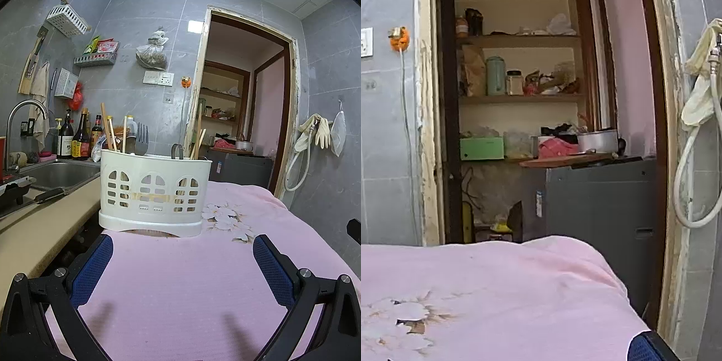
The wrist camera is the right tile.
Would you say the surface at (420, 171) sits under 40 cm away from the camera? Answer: No
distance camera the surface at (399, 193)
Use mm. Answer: Around 960 mm.
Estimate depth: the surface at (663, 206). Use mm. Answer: Around 1149 mm.
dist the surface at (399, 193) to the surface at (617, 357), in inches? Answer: The distance is about 32.1 in.
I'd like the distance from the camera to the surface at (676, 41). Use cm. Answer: Close to 103.7 cm.
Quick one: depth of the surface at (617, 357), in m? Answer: It's roughly 0.288 m from the lens.
